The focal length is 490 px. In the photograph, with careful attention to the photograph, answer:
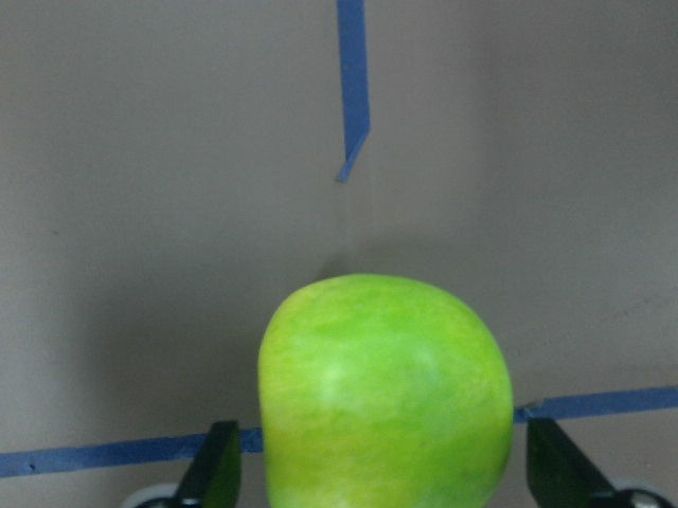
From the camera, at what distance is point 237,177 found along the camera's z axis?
0.604 ft

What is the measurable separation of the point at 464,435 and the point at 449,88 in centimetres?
12.3

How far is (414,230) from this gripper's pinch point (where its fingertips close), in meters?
0.076

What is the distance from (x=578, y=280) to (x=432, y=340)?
8.0 centimetres

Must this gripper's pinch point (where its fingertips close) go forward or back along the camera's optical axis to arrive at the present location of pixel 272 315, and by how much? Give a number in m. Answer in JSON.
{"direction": "forward", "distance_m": 0.031}

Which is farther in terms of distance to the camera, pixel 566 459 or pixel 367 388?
pixel 367 388

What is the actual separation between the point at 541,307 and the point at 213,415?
13.8 cm

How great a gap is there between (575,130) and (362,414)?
13.4 cm

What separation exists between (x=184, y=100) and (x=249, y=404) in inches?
4.69

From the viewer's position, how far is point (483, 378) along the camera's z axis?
0.156 meters

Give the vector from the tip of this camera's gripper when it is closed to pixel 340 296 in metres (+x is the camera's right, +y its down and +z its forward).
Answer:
(-0.013, -0.044, 0.003)

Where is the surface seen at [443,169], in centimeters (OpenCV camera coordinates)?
(3.9, -3.3, 18.8)

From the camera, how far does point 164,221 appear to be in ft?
0.605

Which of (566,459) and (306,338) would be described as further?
(306,338)

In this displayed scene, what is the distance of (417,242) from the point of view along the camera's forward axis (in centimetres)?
19.1

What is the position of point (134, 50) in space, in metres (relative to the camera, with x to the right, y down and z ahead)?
(-0.075, -0.074, 0.176)

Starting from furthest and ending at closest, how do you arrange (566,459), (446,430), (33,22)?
1. (33,22)
2. (446,430)
3. (566,459)

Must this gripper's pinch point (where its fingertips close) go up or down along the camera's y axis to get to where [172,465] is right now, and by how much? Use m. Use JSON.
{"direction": "down", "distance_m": 0.026}

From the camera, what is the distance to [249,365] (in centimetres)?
19.3

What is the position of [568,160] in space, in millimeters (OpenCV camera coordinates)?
(88, -37, 191)

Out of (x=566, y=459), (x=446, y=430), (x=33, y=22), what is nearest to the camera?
(x=566, y=459)

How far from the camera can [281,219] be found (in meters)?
0.187

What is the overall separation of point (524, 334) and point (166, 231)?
0.146 metres

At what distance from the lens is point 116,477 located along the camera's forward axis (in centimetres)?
19.6

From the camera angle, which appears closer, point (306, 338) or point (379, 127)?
point (306, 338)

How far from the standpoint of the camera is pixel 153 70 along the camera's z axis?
17.7 centimetres

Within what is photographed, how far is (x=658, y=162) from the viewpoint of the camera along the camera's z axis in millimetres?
193
